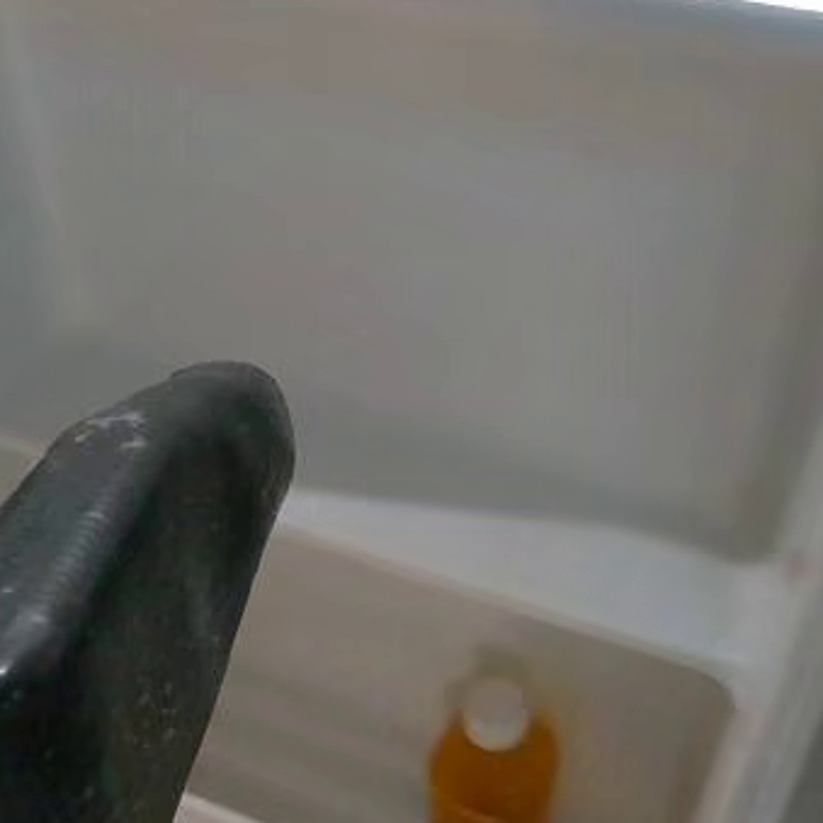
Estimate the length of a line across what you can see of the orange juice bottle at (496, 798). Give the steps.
Physical span ≈ 6.4 cm
Opposite edges: (429, 788), (549, 806)
Span in the image = √((549 - 429)² + (806 - 788)²) = 121 px
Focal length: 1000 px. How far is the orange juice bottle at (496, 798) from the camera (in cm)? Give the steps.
Depth = focal length · physical span / span in the image = 1000 · 6.4 / 121 = 52.9 cm
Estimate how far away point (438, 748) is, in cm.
51.4
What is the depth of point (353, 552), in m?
0.373
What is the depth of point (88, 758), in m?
0.061
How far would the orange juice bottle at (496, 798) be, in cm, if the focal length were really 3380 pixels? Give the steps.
Depth = focal length · physical span / span in the image = 3380 · 6.4 / 121 = 178.8 cm
